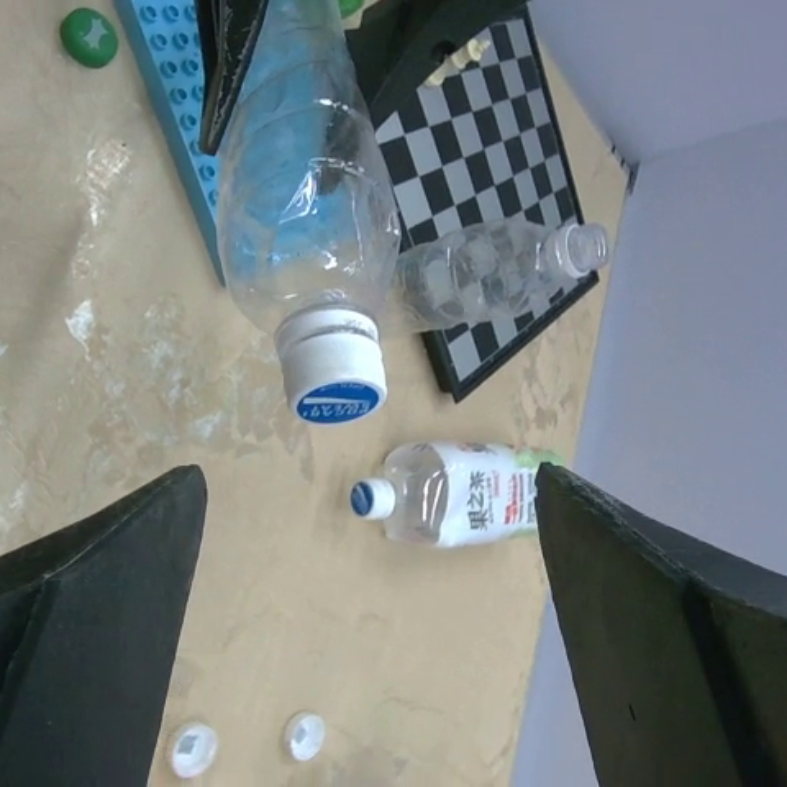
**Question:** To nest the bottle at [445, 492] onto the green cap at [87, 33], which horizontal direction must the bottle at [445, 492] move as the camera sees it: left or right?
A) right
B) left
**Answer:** B)

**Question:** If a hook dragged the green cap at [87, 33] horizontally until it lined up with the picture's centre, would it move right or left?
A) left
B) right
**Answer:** B)

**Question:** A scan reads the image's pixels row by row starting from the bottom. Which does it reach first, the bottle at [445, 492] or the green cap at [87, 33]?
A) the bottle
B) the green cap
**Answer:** A)

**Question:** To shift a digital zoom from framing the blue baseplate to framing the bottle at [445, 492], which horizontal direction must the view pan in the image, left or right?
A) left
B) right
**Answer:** B)

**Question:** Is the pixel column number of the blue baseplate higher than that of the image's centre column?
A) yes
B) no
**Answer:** B)

